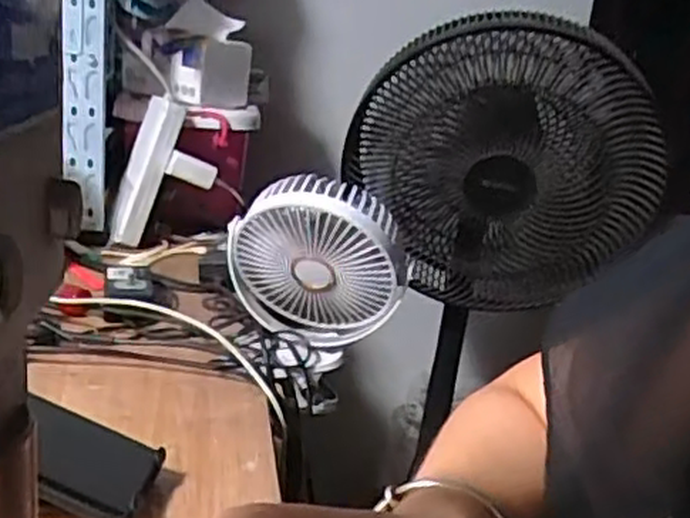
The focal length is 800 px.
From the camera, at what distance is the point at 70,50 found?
35.32 inches

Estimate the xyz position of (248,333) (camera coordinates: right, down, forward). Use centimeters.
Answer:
(-8.5, 6.6, 69.7)

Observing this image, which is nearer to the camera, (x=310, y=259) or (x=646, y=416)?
(x=646, y=416)

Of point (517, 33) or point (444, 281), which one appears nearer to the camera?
point (517, 33)

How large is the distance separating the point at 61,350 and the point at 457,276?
0.616 metres

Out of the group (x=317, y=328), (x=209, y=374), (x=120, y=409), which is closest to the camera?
(x=120, y=409)

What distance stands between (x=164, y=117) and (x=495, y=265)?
0.492m

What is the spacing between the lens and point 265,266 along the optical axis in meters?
0.696

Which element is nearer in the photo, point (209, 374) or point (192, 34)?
point (209, 374)

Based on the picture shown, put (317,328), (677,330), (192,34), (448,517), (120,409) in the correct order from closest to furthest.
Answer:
(448,517) < (677,330) < (120,409) < (317,328) < (192,34)

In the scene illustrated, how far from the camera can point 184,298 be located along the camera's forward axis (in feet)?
2.693

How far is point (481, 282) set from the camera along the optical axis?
3.679 feet

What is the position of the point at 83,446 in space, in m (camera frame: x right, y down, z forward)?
(-0.163, 0.117, 0.492)

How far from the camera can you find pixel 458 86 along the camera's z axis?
923mm

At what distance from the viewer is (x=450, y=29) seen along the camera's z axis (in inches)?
36.45

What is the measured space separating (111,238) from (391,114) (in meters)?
0.386

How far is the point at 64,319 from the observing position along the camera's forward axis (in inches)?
29.31

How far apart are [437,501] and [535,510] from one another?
79 mm

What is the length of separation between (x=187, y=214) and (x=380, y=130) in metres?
0.274

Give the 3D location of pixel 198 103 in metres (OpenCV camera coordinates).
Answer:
(-0.192, -0.204, 1.037)

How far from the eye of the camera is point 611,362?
1.004 ft

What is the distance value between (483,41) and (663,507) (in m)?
0.716

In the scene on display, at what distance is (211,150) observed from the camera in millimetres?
1024
